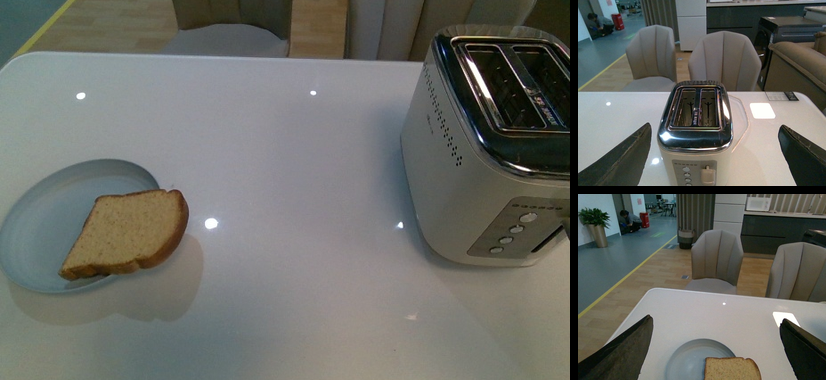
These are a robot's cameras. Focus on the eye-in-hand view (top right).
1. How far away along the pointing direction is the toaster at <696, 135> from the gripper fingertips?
13.5 centimetres
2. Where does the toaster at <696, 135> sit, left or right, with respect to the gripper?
left
